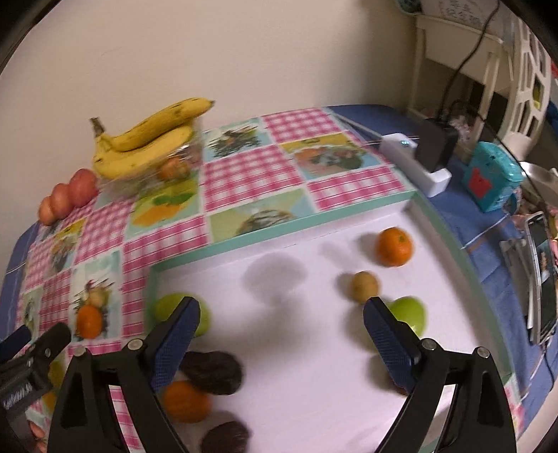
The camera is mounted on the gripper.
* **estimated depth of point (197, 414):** 0.105 meters
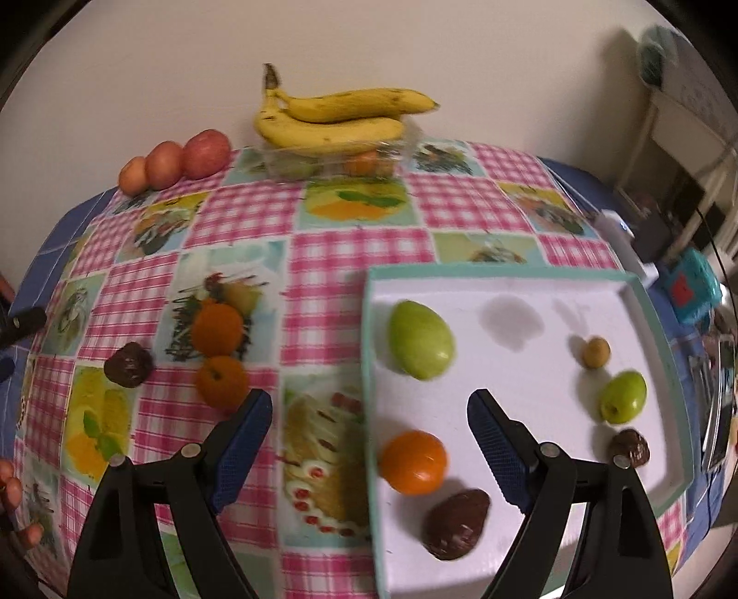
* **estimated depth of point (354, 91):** 0.257 meters
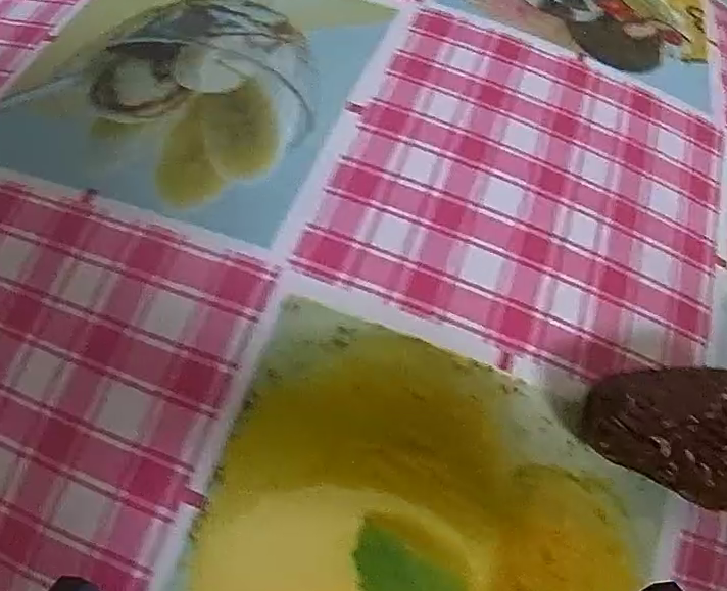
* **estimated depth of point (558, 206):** 0.186 meters
